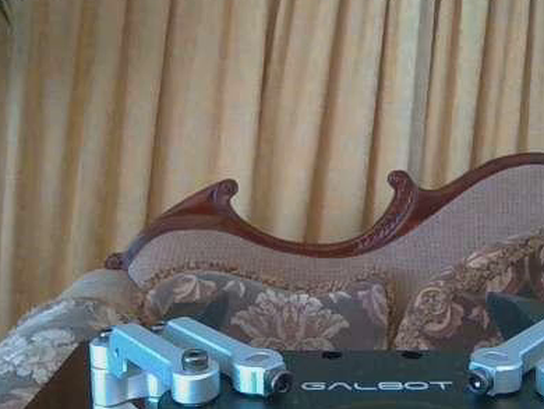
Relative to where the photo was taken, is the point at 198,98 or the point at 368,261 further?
the point at 198,98

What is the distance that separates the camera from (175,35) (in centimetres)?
220.4

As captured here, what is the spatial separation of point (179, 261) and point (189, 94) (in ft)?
2.779

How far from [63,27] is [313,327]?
1.517 meters

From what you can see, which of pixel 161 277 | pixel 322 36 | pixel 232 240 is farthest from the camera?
pixel 322 36

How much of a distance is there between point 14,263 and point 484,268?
5.687 feet

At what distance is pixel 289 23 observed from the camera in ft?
7.303

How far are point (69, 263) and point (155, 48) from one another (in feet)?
3.021

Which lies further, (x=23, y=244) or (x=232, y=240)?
(x=23, y=244)

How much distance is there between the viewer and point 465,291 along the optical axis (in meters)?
1.534

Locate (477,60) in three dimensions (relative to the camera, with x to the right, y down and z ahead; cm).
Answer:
(88.9, -62.2, 227.1)

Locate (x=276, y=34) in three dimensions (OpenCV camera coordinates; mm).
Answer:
(21, -694, 2217)

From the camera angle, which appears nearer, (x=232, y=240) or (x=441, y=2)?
(x=232, y=240)

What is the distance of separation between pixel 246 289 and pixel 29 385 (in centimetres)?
67.6

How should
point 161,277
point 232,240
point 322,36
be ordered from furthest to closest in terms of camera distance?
point 322,36 → point 232,240 → point 161,277

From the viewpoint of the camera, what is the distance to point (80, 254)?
7.528ft

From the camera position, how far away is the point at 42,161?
87.83 inches

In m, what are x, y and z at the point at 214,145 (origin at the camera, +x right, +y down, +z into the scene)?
(-0.232, -0.241, 2.274)

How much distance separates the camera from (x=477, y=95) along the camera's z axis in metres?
2.298

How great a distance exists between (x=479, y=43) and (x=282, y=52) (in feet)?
2.794

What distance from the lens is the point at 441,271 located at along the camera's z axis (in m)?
1.695

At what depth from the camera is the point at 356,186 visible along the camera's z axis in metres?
2.277

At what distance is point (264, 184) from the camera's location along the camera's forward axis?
2.303 m
